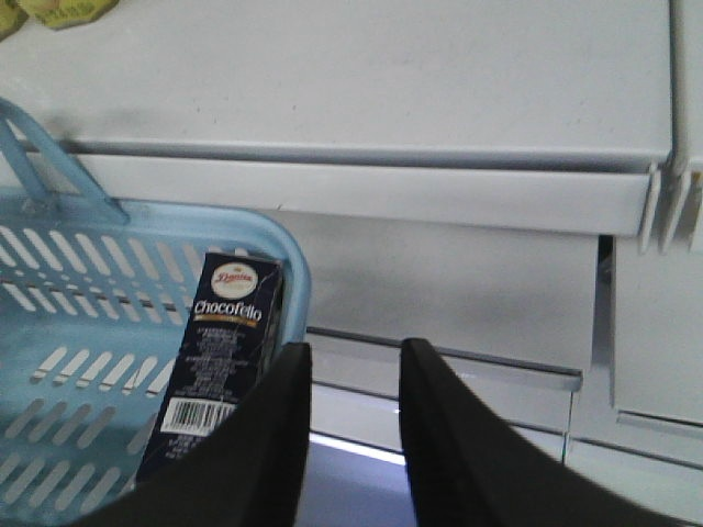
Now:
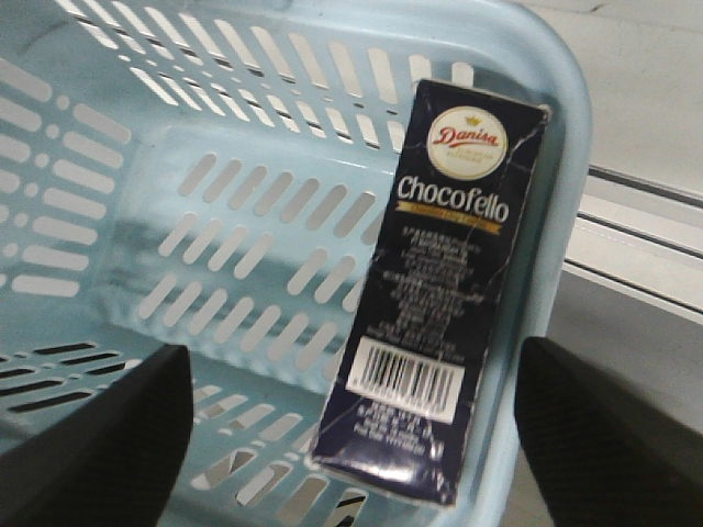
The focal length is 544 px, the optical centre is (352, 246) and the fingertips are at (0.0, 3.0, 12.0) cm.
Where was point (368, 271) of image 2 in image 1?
[176, 360]
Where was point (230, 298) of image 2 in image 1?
[72, 467]
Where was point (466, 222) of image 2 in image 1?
[235, 321]
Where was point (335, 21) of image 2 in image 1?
[159, 229]
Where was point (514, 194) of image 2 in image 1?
[264, 305]
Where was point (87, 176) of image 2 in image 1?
out of view
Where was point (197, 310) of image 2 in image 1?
[39, 483]
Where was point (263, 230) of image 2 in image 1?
[106, 403]
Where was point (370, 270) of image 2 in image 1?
[177, 358]
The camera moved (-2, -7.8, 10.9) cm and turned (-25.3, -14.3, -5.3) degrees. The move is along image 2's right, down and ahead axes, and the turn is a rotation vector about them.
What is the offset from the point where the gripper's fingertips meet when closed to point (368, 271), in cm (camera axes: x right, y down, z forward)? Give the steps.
In image 1: (176, 360)
Lens distortion: small
Without the rotation = (176, 360) rotated by (25.3, 14.3, 5.3) degrees = (320, 105)
Shift in y = 105 - 271 = -166 px
Pixels from centre = 105 - 246 = -141 px
Depth = (focal length * move down - pixels from centre * move ahead) / shift = (544 * (-7.8) - (-141) * 10.9) / (-166) = (-4243.2 - (-1536.9)) / (-166) = -2706.3 / (-166) = 16.3 cm
Right of the camera = (x - centre x) * depth / focal length = (368 - 352) * 16.3 / 544 = 0.5 cm
Down from the camera = (y - centre y) * depth / focal length = (271 - 246) * 16.3 / 544 = 0.7 cm
From the fingertips = (right, down, depth) - fingertips = (0.5, 0.7, 16.3) - (0.0, 3.0, 12.0) = (0.5, -2.3, 4.3) cm
Between the fingers? no
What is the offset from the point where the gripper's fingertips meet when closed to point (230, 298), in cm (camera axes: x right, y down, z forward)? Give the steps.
In image 1: (72, 467)
Lens distortion: small
Without the rotation = (72, 467) rotated by (25.3, 14.3, 5.3) degrees = (234, 191)
Shift in y = 191 - 298 = -107 px
Pixels from centre = 191 - 246 = -55 px
Depth = (focal length * move down - pixels from centre * move ahead) / shift = (544 * (-7.8) - (-55) * 10.9) / (-107) = (-4243.2 - (-599.5)) / (-107) = -3643.7 / (-107) = 34.1 cm
Right of the camera = (x - centre x) * depth / focal length = (230 - 352) * 34.1 / 544 = -7.6 cm
Down from the camera = (y - centre y) * depth / focal length = (298 - 246) * 34.1 / 544 = 3.3 cm
From the fingertips = (right, down, depth) - fingertips = (-7.6, 3.3, 34.1) - (0.0, 3.0, 12.0) = (-7.6, 0.3, 22.1) cm
Between the fingers? no
